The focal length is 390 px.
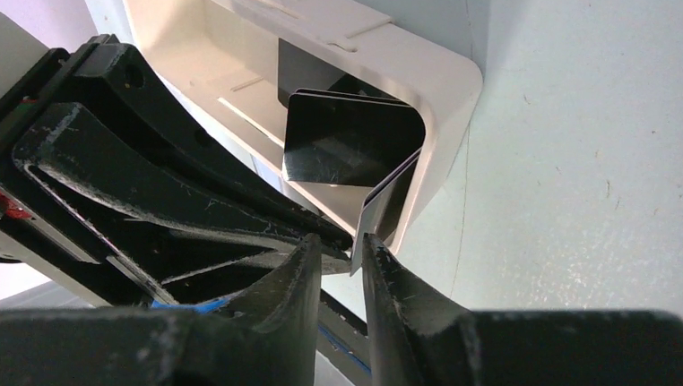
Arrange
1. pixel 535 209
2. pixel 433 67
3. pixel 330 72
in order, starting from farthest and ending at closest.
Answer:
pixel 330 72 → pixel 535 209 → pixel 433 67

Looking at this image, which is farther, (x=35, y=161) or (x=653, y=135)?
(x=653, y=135)

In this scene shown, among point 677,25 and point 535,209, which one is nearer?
point 677,25

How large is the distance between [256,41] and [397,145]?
16.6 cm

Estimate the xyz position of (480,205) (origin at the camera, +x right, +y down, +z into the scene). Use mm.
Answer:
(79, 7, 218)

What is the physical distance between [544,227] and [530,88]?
2.83 inches

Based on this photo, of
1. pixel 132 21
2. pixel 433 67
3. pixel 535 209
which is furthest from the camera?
pixel 132 21

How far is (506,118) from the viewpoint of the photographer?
18.3 centimetres

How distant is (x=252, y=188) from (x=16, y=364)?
4.92 inches

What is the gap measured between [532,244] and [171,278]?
0.178 meters

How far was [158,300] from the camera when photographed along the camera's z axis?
16.9 centimetres

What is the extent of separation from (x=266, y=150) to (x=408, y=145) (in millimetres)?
103

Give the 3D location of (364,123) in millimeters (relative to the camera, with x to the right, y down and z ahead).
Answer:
(11, -34, 190)

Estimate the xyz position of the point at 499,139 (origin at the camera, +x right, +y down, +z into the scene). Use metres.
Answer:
(0.079, -0.027, 0.191)

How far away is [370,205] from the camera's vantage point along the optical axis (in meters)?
0.155

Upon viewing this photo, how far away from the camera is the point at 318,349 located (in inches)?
20.28

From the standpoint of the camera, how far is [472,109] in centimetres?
18.9

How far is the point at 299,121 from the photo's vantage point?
0.188m

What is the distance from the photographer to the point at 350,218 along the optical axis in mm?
209

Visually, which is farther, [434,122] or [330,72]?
[330,72]

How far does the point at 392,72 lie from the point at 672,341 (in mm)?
130

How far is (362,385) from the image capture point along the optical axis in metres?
0.465

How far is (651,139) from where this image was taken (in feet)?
0.475
